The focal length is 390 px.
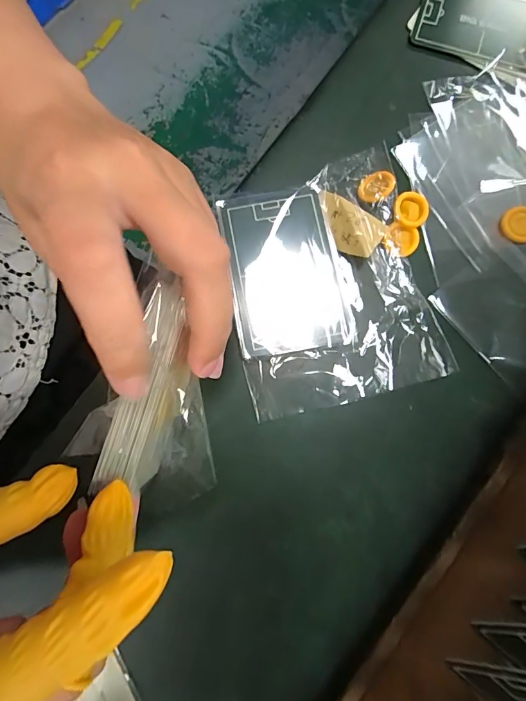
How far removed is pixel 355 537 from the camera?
0.20 metres

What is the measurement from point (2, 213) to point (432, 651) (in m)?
0.38

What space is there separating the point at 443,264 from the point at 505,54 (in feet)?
0.45

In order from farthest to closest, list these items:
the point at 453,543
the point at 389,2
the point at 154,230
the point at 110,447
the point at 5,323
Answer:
1. the point at 5,323
2. the point at 389,2
3. the point at 453,543
4. the point at 110,447
5. the point at 154,230

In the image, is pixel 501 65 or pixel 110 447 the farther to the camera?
pixel 501 65

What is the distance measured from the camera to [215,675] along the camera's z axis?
0.20 m

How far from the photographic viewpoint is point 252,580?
0.663 ft

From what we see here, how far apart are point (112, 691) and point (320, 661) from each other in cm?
9.9

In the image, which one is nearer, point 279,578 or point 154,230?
point 154,230

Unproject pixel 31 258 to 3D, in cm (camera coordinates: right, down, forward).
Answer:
(-19.3, -7.9, 31.8)

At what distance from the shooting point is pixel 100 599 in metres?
0.11

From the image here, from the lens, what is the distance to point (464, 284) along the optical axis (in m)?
0.22

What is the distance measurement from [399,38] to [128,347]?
260 millimetres

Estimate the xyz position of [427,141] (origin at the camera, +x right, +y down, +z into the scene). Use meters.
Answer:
(0.096, -0.124, 0.219)

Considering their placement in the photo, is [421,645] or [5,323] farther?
[5,323]

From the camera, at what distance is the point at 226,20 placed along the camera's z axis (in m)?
1.05

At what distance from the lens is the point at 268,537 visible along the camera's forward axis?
20.8 cm

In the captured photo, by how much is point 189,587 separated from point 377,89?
292 millimetres

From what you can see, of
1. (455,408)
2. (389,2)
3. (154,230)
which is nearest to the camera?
(154,230)

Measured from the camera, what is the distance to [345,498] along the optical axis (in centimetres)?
21.0

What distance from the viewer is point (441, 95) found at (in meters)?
0.22

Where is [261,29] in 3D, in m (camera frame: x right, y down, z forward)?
(-0.006, -0.939, 1.043)

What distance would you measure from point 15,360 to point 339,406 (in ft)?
0.84
